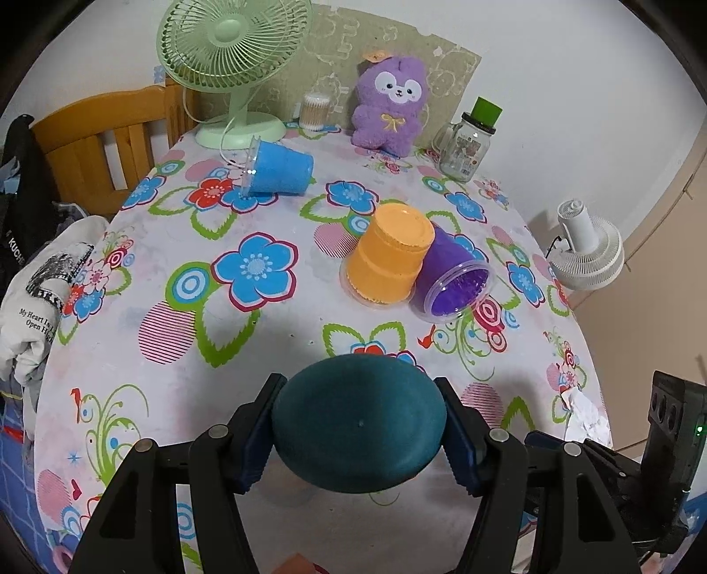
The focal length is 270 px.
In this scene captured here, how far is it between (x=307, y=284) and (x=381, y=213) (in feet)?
0.314

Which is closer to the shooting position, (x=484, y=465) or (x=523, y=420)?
(x=484, y=465)

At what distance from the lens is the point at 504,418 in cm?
22.5

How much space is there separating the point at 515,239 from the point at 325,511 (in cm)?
49.6

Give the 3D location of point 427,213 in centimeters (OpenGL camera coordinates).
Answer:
(10.7, 14.0, -37.9)

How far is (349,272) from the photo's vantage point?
10.03 inches

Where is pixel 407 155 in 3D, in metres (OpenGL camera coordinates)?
(0.105, 0.309, -0.485)

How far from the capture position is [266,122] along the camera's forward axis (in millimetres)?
406

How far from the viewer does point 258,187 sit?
0.285 metres

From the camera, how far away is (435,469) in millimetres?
185

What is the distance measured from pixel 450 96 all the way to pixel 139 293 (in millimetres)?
666

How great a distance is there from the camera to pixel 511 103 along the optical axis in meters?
0.432

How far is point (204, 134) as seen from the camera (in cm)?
35.3

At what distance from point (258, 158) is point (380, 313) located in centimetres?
21.7

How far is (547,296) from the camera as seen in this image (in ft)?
1.189

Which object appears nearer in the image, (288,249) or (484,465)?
(484,465)

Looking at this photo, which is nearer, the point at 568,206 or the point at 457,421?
the point at 457,421
